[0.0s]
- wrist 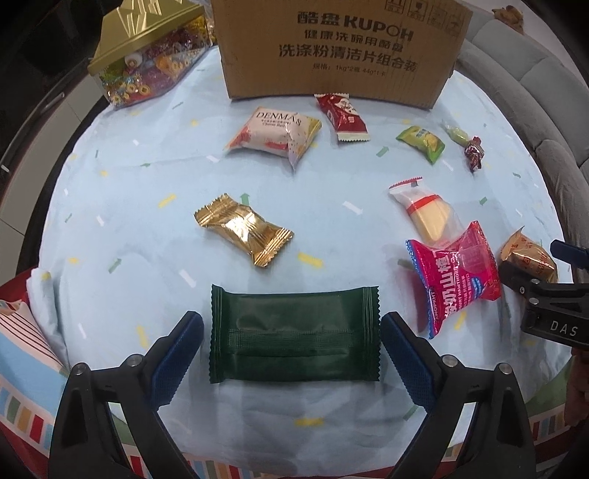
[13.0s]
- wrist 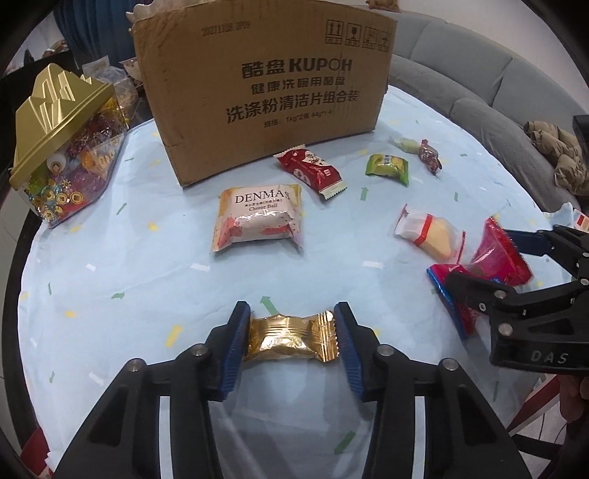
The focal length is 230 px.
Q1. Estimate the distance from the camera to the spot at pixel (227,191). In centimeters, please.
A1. 15.0

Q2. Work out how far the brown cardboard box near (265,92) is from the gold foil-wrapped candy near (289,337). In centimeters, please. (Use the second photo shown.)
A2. 17.1

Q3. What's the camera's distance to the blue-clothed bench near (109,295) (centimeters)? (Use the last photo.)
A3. 12.5

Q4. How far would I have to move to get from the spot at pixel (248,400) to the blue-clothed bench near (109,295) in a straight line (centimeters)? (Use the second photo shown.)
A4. 12.3

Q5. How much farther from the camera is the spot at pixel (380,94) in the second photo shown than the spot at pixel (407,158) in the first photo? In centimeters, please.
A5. 2.9

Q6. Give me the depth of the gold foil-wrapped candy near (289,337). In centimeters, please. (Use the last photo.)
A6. 11.0

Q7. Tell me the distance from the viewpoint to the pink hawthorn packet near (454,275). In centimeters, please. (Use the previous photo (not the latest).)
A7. 10.2

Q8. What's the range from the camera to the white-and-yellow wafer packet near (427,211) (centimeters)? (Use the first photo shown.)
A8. 13.5

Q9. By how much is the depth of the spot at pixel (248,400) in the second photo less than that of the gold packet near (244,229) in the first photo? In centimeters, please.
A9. 3.4

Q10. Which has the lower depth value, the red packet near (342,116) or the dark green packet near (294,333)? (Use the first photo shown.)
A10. dark green packet

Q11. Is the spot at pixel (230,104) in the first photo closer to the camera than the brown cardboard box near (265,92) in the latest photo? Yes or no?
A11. no

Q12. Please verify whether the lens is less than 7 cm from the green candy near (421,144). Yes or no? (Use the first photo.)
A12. no

